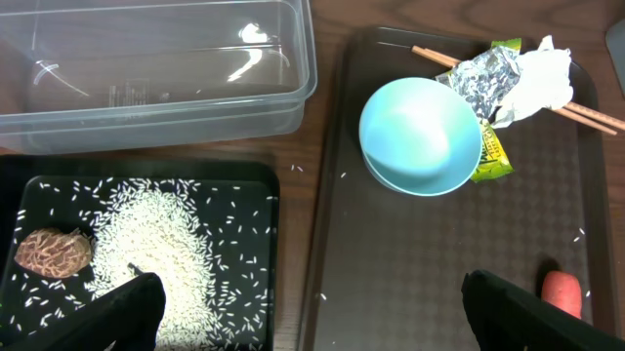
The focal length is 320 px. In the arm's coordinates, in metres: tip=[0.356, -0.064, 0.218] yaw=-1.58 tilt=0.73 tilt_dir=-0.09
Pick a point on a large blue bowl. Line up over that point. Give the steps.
Large blue bowl: at (420, 126)
Where the gripper would land: (297, 271)
Offset right in the picture ≈ 0.131 m
Offset up in the picture ≈ 0.154 m
Picture right, in the arm's axes = (cos(yaw), sin(yaw)) = (cos(-1.58), sin(-1.58)) = (-0.009, -1.000)
Picture up, in the arm's axes = (-sin(yaw), cos(yaw)) = (1.000, -0.009)
Move = offset right × picture right + offset up × picture up = 0.131 × (-0.009, -1.000) + 0.154 × (1.000, -0.009) = (0.153, -0.132) m
New position = tip + move = (0.356, -0.064) + (0.153, -0.132) = (0.509, -0.196) m
Distance to move = √(0.153² + (-0.132)²) = 0.202 m
Lined up to begin with (within 0.02 m)? 0.202 ≥ 0.02, so no
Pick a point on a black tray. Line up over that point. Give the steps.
Black tray: at (400, 243)
Where the gripper would land: (297, 271)
Offset right in the picture ≈ 0.104 m
Offset up in the picture ≈ 0.028 m
Picture right, in the arm's axes = (cos(yaw), sin(yaw)) = (cos(-1.58), sin(-1.58)) = (-0.009, -1.000)
Picture up, in the arm's axes = (-sin(yaw), cos(yaw)) = (1.000, -0.009)
Move = offset right × picture right + offset up × picture up = 0.104 × (-0.009, -1.000) + 0.028 × (1.000, -0.009) = (0.027, -0.104) m
New position = tip + move = (0.356, -0.064) + (0.027, -0.104) = (0.383, -0.168) m
Distance to move = √(0.027² + (-0.104)²) = 0.107 m
Lined up to begin with (within 0.02 m)? 0.107 ≥ 0.02, so no
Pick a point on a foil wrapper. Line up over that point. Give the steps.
Foil wrapper: at (482, 78)
Where the gripper would land: (297, 271)
Offset right in the picture ≈ 0.186 m
Offset up in the picture ≈ 0.194 m
Picture right, in the arm's axes = (cos(yaw), sin(yaw)) = (cos(-1.58), sin(-1.58)) = (-0.009, -1.000)
Picture up, in the arm's axes = (-sin(yaw), cos(yaw)) = (1.000, -0.009)
Move = offset right × picture right + offset up × picture up = 0.186 × (-0.009, -1.000) + 0.194 × (1.000, -0.009) = (0.192, -0.188) m
New position = tip + move = (0.356, -0.064) + (0.192, -0.188) = (0.548, -0.252) m
Distance to move = √(0.192² + (-0.188)²) = 0.269 m
Lined up to begin with (within 0.02 m)? 0.269 ≥ 0.02, so no
